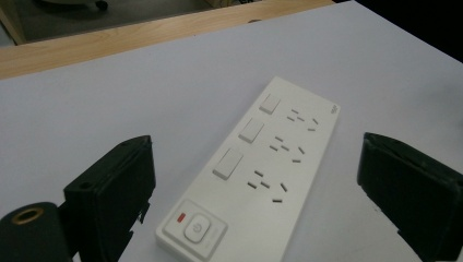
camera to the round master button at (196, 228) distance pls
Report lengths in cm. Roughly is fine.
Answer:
Estimated at 16 cm.
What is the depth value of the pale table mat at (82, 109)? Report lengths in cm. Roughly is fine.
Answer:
The camera is 25 cm from the pale table mat at (82, 109).
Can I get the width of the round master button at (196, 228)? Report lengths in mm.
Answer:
It's about 12 mm across.
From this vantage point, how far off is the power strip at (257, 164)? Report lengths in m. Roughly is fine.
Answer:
That's 0.20 m.
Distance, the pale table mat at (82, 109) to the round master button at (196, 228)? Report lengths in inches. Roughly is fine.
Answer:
Somewhere around 7 in.
